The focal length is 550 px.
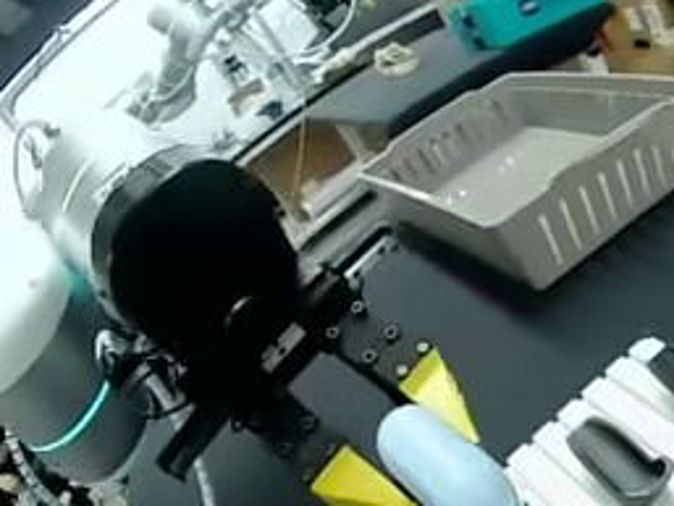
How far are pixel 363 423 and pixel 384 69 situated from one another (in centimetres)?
161.0

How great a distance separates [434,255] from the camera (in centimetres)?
56.5

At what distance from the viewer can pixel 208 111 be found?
3.96 meters

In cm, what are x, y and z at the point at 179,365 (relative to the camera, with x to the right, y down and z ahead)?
(-6.6, 4.1, 21.9)

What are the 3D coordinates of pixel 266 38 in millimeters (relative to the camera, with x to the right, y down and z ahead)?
(-503, -1289, 3145)

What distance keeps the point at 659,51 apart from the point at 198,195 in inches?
84.68

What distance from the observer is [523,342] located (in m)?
0.37

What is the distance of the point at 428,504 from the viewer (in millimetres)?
145

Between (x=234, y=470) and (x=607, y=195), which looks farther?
(x=234, y=470)

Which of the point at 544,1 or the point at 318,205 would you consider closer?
the point at 544,1

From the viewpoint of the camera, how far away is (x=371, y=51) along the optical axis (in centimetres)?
354.5

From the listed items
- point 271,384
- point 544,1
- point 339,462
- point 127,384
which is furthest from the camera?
point 544,1

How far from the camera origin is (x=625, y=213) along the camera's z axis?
1.340 feet

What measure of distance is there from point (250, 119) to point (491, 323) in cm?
304.6

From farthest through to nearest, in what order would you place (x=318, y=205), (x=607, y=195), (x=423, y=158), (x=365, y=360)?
(x=318, y=205), (x=423, y=158), (x=607, y=195), (x=365, y=360)

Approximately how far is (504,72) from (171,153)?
122.6 cm

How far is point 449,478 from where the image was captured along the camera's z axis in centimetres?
14.1

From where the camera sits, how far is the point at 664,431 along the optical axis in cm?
23.6

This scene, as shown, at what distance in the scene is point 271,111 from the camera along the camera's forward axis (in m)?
3.24

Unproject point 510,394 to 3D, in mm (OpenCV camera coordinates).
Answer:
(114, 93, 342)

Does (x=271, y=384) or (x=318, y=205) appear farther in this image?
(x=318, y=205)

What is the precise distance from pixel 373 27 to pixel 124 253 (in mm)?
3898

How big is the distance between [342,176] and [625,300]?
9.659ft
